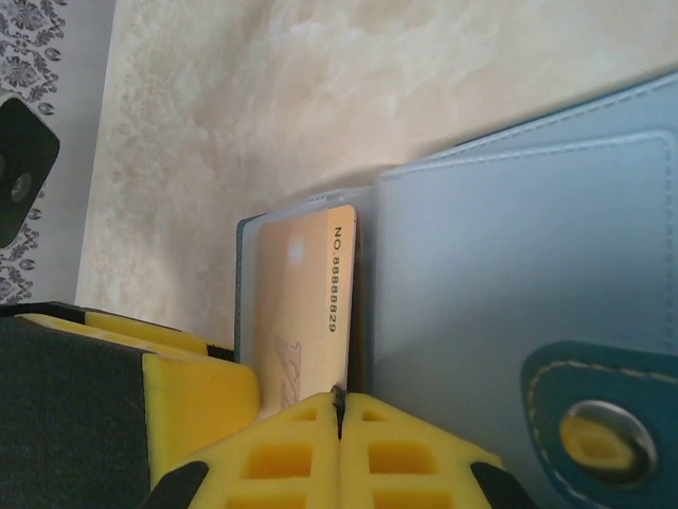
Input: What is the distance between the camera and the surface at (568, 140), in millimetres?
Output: It's about 74 millimetres away.
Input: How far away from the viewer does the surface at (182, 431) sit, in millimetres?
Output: The surface at (182, 431) sits about 101 millimetres away.
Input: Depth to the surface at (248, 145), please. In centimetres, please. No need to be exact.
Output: Approximately 18 centimetres.
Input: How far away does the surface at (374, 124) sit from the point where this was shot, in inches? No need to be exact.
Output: Its depth is about 5 inches.
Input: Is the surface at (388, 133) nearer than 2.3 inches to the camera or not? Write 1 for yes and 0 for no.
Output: 0
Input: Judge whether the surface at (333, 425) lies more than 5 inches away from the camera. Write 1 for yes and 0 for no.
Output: 0
